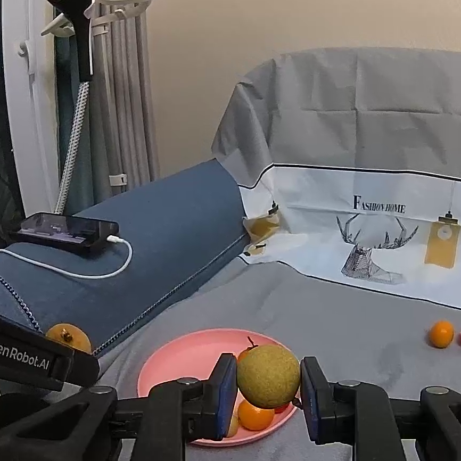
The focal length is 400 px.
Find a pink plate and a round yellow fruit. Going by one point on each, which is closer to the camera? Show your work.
Pink plate: pixel (189, 355), depth ≈ 51.0 cm
Round yellow fruit: pixel (269, 370), depth ≈ 13.1 cm
Comparison: 13.1 < 51.0
Closer: round yellow fruit
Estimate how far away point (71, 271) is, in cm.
44.6
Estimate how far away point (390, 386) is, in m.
0.467
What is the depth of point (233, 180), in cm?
81.4
